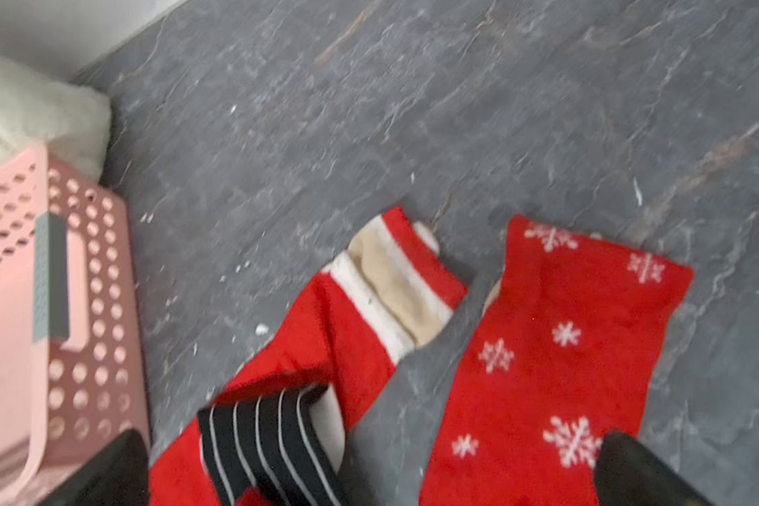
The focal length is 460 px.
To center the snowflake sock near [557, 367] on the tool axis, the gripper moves 0.079 m to the right and 0.073 m down.
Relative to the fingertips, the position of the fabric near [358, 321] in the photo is higher.
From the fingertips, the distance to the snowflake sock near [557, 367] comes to 0.141 m.
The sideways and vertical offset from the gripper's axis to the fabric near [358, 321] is 0.016 m to the left and 0.095 m down.
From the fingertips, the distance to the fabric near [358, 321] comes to 0.174 m.
